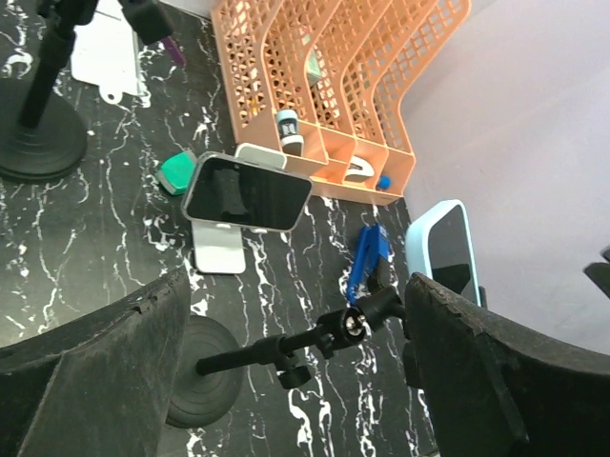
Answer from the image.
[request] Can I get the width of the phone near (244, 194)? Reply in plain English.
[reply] From the image, the width of the phone near (244, 194) is estimated at 7.0 centimetres.
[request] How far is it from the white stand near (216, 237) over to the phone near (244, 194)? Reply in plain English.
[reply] The direct distance between the white stand near (216, 237) and the phone near (244, 194) works out to 8.7 centimetres.
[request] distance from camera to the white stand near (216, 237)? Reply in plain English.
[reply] The white stand near (216, 237) has a depth from the camera of 50.5 centimetres.
